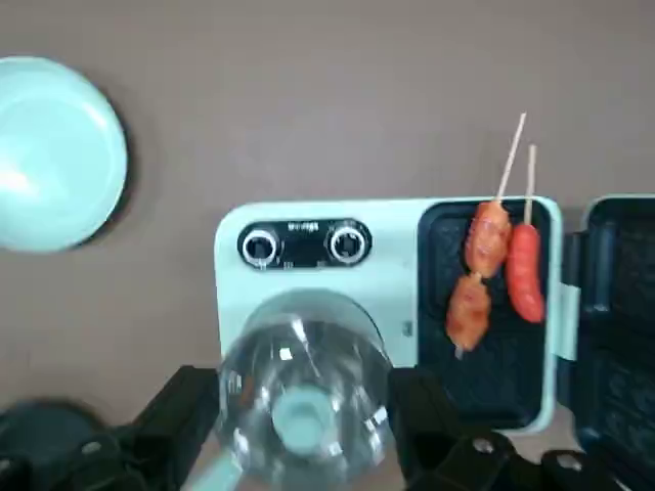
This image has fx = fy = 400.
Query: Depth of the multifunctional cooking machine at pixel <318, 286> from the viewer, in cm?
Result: 40.4 cm
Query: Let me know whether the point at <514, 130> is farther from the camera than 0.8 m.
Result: nope
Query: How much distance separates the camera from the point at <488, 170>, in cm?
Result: 43.9 cm
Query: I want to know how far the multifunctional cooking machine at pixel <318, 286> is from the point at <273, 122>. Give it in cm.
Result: 18.6 cm
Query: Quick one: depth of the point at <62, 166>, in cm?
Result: 43.1 cm
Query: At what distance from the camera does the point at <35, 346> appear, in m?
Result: 0.461 m
